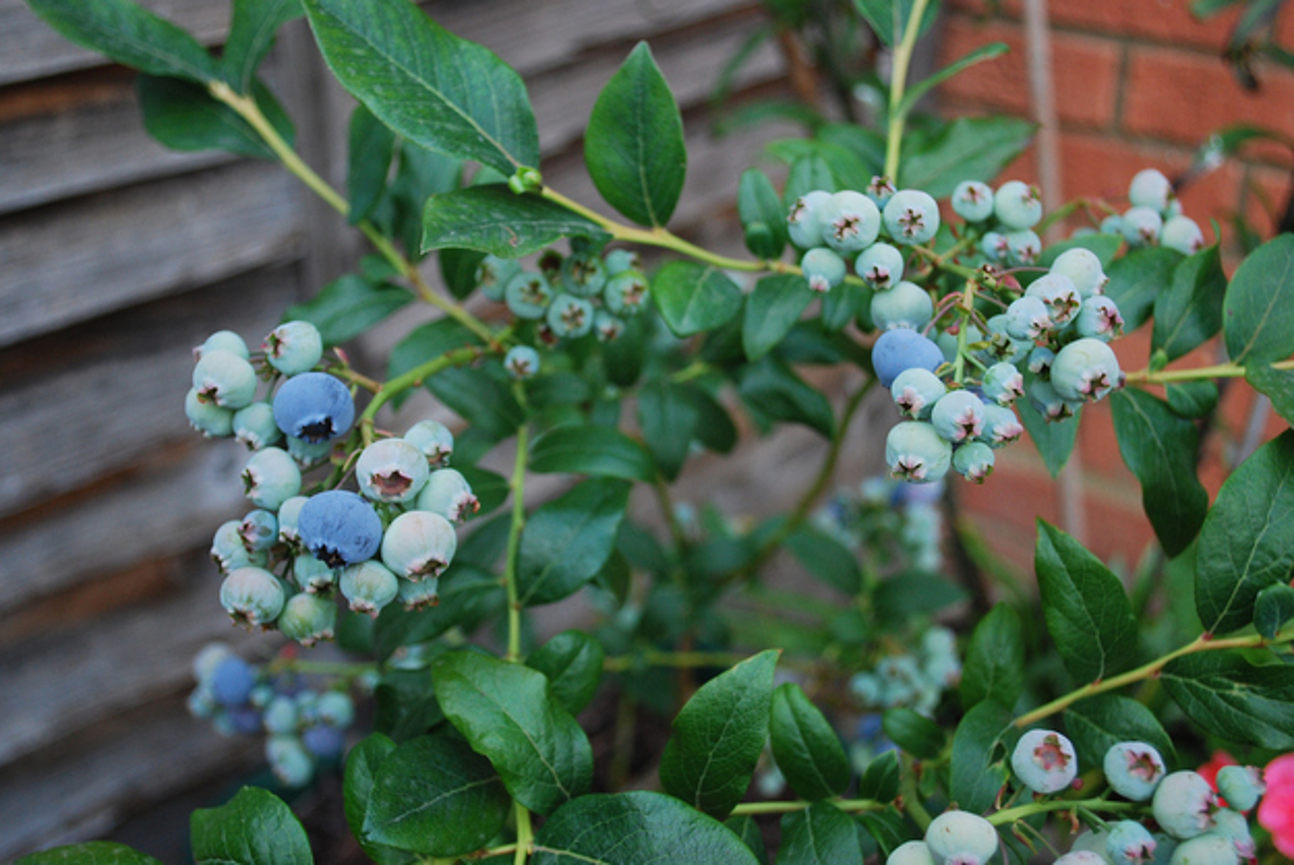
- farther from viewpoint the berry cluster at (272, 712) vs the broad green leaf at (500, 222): berry cluster
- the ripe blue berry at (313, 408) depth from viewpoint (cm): 23
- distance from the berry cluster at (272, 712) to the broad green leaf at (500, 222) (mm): 185
